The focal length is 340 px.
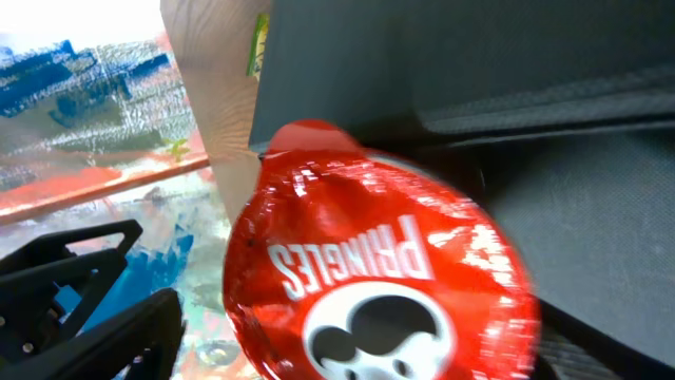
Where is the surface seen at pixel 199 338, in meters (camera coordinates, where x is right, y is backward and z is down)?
(-0.437, -1.103, 0.486)

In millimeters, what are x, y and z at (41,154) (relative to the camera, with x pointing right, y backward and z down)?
(-755, -873, -87)

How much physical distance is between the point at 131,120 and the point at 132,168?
0.134 m

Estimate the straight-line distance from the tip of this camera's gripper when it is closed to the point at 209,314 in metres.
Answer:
1.156

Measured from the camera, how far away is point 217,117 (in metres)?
0.592

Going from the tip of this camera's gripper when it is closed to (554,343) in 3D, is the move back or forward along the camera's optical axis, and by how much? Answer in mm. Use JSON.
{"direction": "back", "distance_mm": 24}

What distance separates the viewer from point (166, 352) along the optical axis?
8.7 cm

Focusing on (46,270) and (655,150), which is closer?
(655,150)

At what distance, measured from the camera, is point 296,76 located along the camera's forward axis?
0.134 metres

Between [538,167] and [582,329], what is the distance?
78 millimetres

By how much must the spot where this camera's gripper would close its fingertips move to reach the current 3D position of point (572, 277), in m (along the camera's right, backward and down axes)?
(0.093, -0.038, 0.000)

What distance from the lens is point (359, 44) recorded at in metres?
0.110

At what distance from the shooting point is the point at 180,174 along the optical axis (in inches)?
40.59

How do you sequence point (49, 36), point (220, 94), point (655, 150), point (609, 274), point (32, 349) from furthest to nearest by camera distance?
point (49, 36), point (220, 94), point (32, 349), point (609, 274), point (655, 150)

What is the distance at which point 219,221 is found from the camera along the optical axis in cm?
109.8

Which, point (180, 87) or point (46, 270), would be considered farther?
point (180, 87)

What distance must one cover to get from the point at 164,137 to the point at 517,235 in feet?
3.432

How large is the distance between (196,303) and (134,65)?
0.729m

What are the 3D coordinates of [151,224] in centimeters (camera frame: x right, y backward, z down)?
(-53.9, -100.3, 10.5)

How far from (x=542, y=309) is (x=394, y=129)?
0.186 ft

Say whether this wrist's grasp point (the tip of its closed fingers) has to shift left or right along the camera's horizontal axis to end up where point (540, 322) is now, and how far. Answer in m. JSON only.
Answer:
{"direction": "right", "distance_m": 0.046}

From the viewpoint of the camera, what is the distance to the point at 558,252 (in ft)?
0.441

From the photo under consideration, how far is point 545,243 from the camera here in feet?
0.453

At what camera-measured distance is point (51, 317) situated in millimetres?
205

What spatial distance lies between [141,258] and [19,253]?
0.818 m

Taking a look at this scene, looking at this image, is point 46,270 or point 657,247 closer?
point 657,247

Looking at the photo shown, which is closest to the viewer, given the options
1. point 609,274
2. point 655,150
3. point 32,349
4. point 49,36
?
point 655,150
